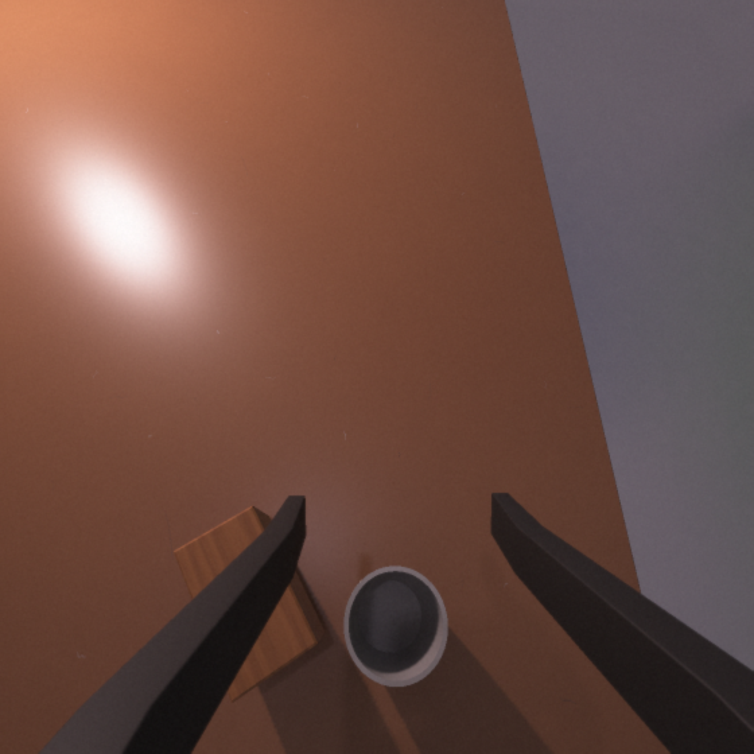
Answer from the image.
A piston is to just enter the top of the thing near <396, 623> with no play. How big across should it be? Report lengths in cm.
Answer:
5.3
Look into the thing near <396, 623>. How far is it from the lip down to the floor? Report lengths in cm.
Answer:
4.9
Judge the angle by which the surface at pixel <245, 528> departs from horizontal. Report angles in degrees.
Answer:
0
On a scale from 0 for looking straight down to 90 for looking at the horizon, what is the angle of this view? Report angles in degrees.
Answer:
25
